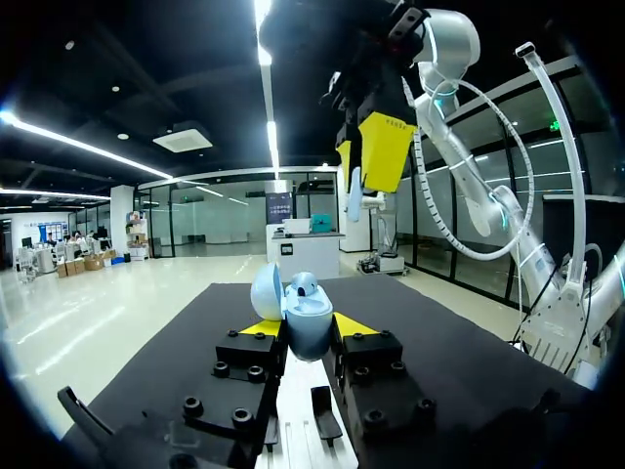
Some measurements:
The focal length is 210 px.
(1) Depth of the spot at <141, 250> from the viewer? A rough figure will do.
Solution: About 4.1 m
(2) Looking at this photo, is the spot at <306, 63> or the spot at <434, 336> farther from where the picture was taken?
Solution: The spot at <306, 63>
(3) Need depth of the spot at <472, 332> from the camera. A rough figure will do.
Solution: About 0.3 m
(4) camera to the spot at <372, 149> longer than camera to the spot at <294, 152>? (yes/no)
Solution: No
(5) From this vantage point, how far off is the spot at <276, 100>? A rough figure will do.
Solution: About 2.6 m
